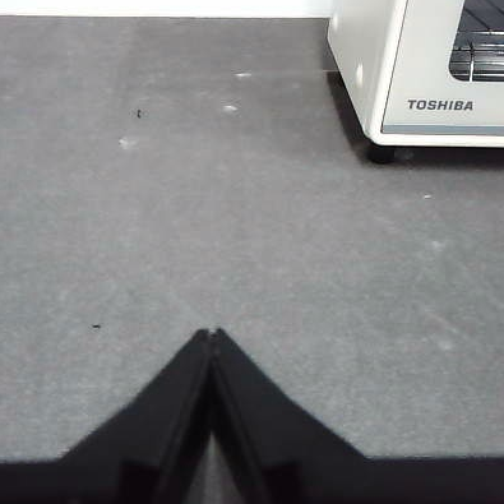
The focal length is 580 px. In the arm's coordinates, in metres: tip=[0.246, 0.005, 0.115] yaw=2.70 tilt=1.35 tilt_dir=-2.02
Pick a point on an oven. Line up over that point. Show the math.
Oven: pixel (468, 40)
Spot straight below the gripper: below the picture
Offset right in the picture ≈ 0.153 m
Offset up in the picture ≈ 0.265 m
Picture right, in the arm's axes = (cos(yaw), sin(yaw)) = (cos(2.70), sin(2.70)) = (-0.904, 0.427)
Picture up, in the arm's axes = (-sin(yaw), cos(yaw)) = (-0.427, -0.904)
Move = offset right × picture right + offset up × picture up = 0.153 × (-0.904, 0.427) + 0.265 × (-0.427, -0.904) = (-0.251, -0.174) m
Goal = tip + move = (0.246, 0.005) + (-0.251, -0.174) = (-0.005, -0.169) m
Length of the move = √((-0.251)² + (-0.174)²) = 0.305 m
Already lined up (within 0.02 m)? 0.305 ≥ 0.02, so no
